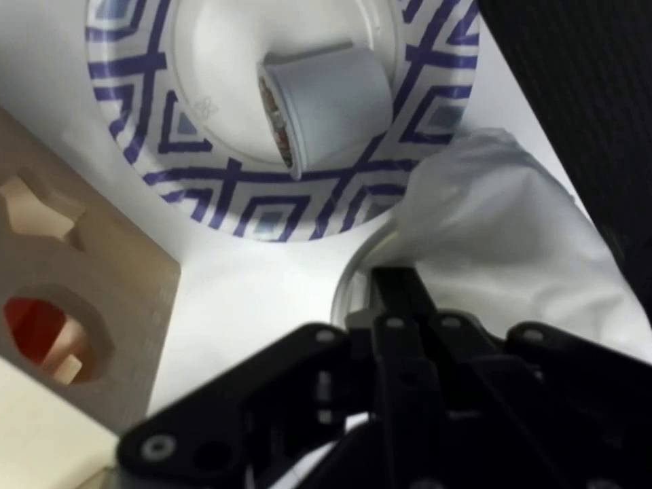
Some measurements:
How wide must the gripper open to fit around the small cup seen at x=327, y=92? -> About 4.9 cm
